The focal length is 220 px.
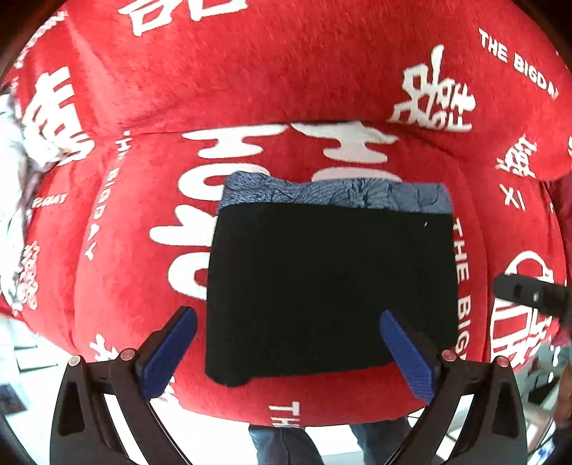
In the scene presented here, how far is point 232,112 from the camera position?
301mm

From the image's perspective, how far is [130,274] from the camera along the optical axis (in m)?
0.259

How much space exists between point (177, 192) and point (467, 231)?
47.0cm

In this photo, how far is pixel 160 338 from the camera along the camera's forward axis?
79 mm

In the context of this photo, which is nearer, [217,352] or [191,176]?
[217,352]

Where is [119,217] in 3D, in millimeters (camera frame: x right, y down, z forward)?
(-278, -43, 286)

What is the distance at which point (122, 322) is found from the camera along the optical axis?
0.243 metres

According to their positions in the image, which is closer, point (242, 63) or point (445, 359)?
point (445, 359)

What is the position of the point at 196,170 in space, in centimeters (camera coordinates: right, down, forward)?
(-13.8, -11.0, 30.1)

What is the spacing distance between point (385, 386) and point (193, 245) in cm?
31.7

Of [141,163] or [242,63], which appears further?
[141,163]

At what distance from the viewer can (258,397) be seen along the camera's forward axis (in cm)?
23.2

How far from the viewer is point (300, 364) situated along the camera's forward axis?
0.631 feet

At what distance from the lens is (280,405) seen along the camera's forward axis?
9.13 inches

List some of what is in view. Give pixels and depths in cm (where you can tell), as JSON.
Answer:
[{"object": "crumpled white cloth", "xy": [14, 161]}, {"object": "folded blue patterned garment", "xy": [332, 193], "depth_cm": 20.4}, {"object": "red plush cushion", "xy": [286, 107], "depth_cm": 28.8}]

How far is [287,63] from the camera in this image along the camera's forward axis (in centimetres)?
22.3

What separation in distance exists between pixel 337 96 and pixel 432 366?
32.9 cm

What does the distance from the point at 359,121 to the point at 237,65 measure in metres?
0.210
